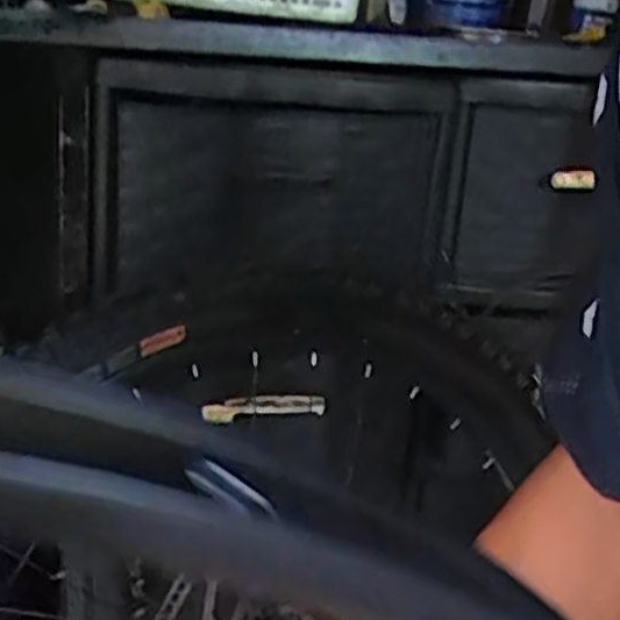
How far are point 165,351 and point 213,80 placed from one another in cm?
23.9

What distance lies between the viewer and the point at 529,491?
47.4 centimetres

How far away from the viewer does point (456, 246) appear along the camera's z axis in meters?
0.88

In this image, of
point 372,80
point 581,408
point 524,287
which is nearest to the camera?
point 581,408

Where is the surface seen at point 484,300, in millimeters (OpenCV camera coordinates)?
(178, -10, 898)

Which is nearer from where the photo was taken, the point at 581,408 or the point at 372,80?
the point at 581,408

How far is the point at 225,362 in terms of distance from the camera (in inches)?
28.90

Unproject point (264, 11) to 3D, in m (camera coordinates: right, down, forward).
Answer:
(-0.040, -0.262, 0.759)

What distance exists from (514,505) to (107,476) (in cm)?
39.6

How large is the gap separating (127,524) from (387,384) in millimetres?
265

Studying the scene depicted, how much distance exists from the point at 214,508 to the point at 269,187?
0.970ft

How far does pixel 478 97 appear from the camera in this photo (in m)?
0.83

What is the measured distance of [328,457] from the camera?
2.722 feet

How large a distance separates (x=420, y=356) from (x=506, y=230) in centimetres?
17.7

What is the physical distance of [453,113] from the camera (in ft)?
2.71

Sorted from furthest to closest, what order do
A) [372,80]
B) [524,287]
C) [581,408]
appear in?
[524,287] → [372,80] → [581,408]

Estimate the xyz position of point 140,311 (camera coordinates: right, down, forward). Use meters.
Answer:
(-0.134, 0.001, 0.682)

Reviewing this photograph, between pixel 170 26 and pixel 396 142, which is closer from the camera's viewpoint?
pixel 170 26

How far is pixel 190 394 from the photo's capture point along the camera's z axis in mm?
754

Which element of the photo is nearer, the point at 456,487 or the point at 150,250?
the point at 150,250

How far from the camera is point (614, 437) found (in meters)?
0.41

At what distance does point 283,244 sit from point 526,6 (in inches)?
21.00

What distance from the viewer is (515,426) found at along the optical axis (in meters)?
0.81
